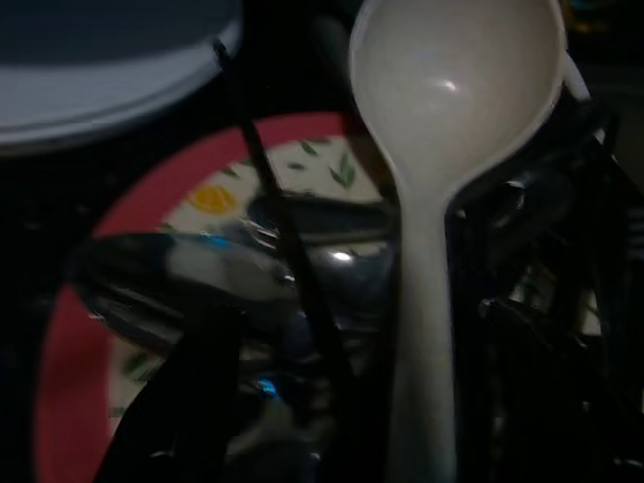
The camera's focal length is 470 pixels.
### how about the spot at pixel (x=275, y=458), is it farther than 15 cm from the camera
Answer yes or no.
No

